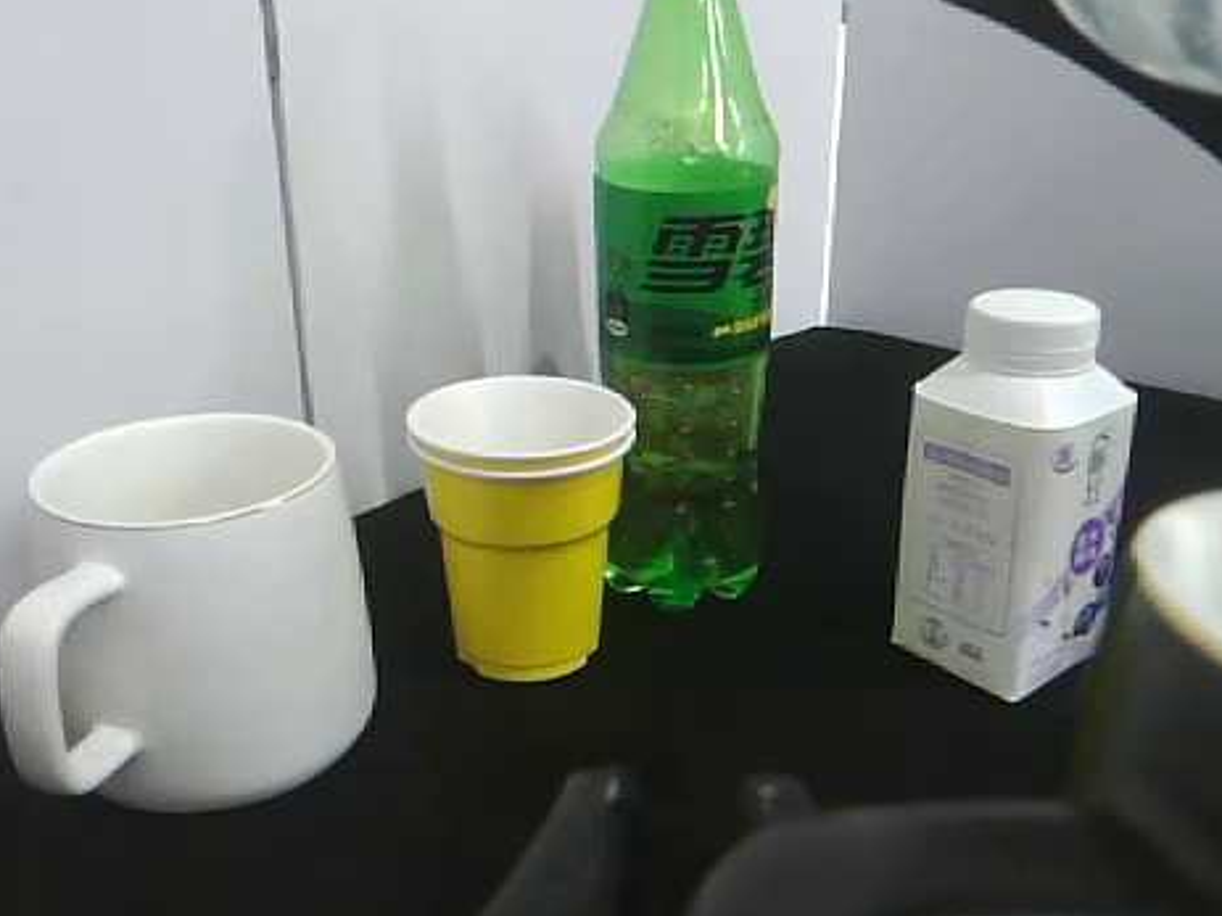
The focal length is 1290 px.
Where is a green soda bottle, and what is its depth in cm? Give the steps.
Pixel: (687, 299)
Endpoints: (597, 269), (771, 269)
Size in the image = 771 − 597 = 174 px
Physical size ≈ 5.9 cm
Depth = focal length × physical size ÷ size in the image = 1290 × 5.9 ÷ 174 = 43.7 cm
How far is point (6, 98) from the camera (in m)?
0.388
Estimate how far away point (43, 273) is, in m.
0.409
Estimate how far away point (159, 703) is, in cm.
34.1
